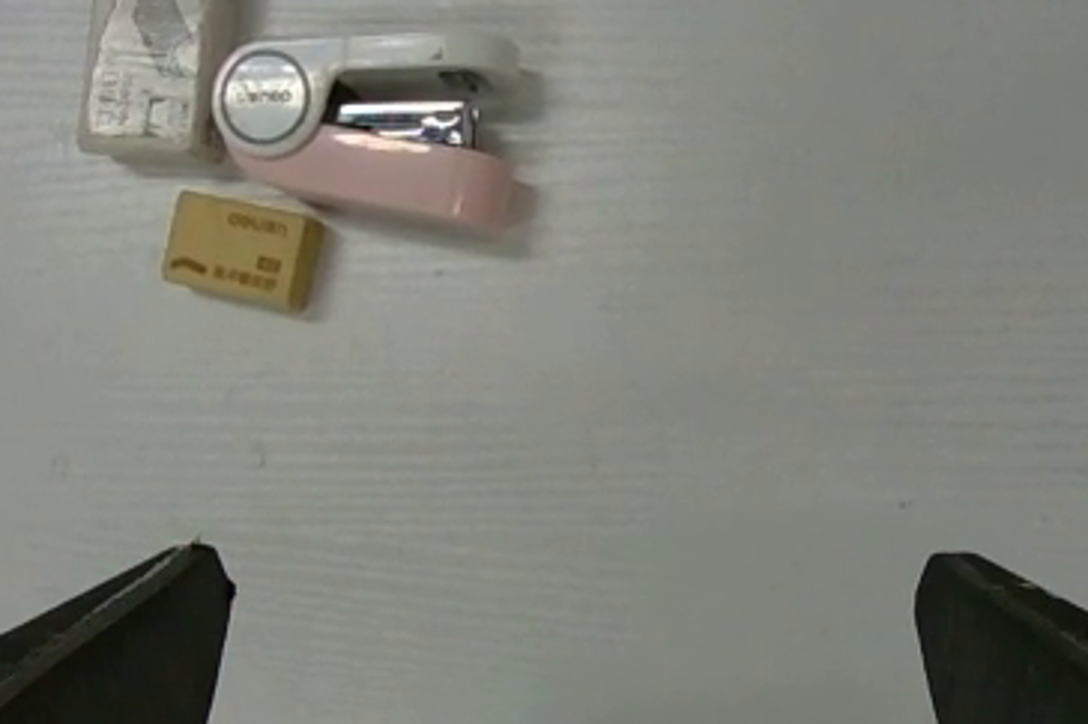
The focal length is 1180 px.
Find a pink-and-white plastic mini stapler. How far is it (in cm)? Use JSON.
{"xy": [366, 124], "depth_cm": 25.6}
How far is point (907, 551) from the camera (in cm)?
25.4
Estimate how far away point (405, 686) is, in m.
0.273
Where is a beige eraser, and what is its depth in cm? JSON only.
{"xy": [231, 249], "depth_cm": 27.0}
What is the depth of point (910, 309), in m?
0.255
